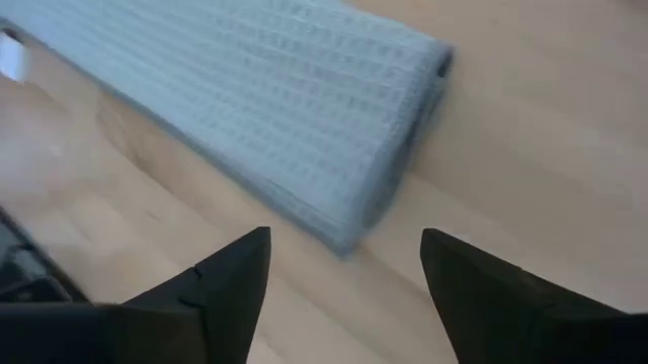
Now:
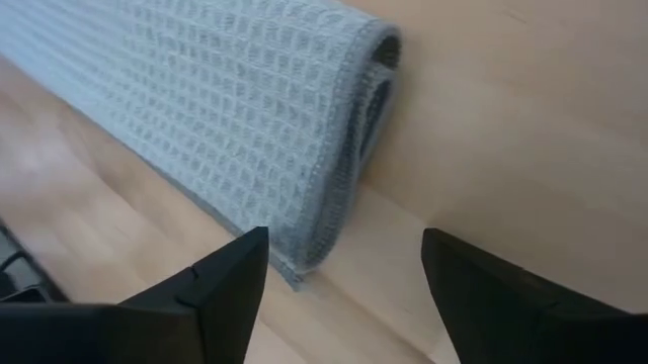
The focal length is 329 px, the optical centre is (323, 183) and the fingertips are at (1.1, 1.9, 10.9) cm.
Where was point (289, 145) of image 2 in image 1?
[356, 133]
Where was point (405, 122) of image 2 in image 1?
[445, 121]
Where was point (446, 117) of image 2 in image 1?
[478, 117]
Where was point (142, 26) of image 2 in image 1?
[221, 32]
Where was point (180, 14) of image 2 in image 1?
[262, 24]
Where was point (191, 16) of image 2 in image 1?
[274, 26]
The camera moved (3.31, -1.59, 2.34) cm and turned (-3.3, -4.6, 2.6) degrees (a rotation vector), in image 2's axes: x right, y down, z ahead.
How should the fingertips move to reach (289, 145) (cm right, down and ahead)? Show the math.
In image 1: (356, 133)
Lens distortion: small
Corrected for the turn = (356, 133) rotated by (3.3, 4.6, -2.6) degrees = (381, 111)
Disparity in x = 381 − 289 = 92 px
Pixels from centre = 381 − 323 = 58 px
Depth = (focal length × move right − pixels from centre × move ahead) ÷ disparity = (329 × 3.31 − 58 × 2.34) ÷ 92 = (1088.99 − 135.72) ÷ 92 = 953.27 ÷ 92 = 10.4 cm
Right of the camera = (x − centre x) × depth ÷ focal length = (289 − 323) × 10.4 ÷ 329 = -1.1 cm
Down from the camera = (y − centre y) × depth ÷ focal length = (145 − 183) × 10.4 ÷ 329 = -1.2 cm
From the fingertips = (right, down, depth) − fingertips = (-1.1, -1.2, 10.4) − (1.1, 1.9, 10.9) = (-2.2, -3.1, -0.5) cm
Would closing now pinch that exact spot? no
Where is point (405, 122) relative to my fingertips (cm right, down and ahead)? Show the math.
In image 1: (445, 121)
Lens distortion: small
Corrected for the turn = (445, 121) rotated by (3.3, 4.6, -2.6) degrees = (474, 92)
Disparity in x = 474 − 405 = 69 px
Pixels from centre = 474 − 323 = 151 px
Depth = (focal length × move right − pixels from centre × move ahead) ÷ disparity = (329 × 3.31 − 151 × 2.34) ÷ 69 = (1088.99 − 353.34) ÷ 69 = 735.65 ÷ 69 = 10.7 cm
Right of the camera = (x − centre x) × depth ÷ focal length = (405 − 323) × 10.7 ÷ 329 = 2.7 cm
Down from the camera = (y − centre y) × depth ÷ focal length = (122 − 183) × 10.7 ÷ 329 = -2.0 cm
From the fingertips = (right, down, depth) − fingertips = (2.7, -2.0, 10.7) − (1.1, 1.9, 10.9) = (1.6, -3.9, -0.2) cm
Would closing now pinch that exact spot? no
